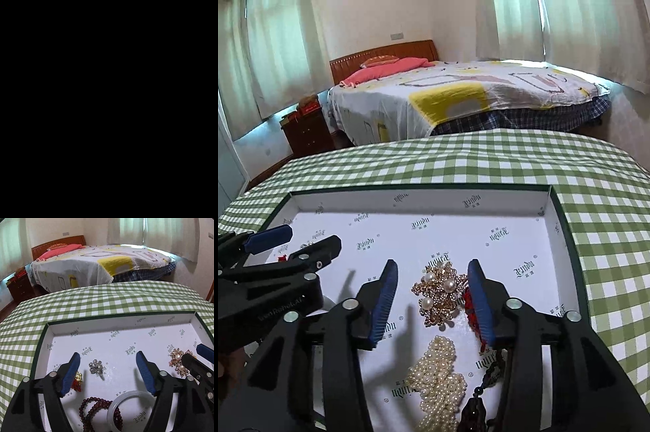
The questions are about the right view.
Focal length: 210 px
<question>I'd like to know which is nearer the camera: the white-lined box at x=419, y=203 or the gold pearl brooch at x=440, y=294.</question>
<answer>The gold pearl brooch</answer>
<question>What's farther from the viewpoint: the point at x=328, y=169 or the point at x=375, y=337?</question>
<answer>The point at x=328, y=169</answer>
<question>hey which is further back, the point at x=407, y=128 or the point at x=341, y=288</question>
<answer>The point at x=407, y=128</answer>
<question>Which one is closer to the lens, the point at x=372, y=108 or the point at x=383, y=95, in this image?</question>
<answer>The point at x=383, y=95</answer>
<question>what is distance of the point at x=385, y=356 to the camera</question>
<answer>Around 117 millimetres</answer>
